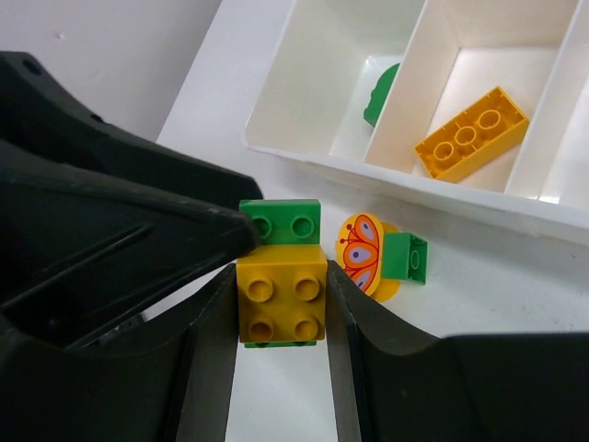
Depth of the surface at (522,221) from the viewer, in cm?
17.8cm.
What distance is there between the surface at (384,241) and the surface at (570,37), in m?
0.145m.
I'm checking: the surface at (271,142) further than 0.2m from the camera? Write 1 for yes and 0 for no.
1
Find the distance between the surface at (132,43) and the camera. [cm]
57.7cm.
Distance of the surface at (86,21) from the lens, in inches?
20.8in.
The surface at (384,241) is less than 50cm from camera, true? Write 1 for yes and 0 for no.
1
